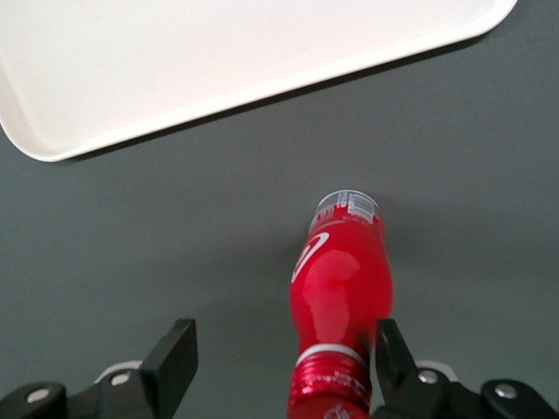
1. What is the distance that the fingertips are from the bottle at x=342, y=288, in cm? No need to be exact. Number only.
3
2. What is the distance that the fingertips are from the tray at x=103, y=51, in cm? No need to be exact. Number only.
25
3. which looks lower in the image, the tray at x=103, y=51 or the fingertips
the fingertips
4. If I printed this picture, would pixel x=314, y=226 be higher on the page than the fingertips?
yes
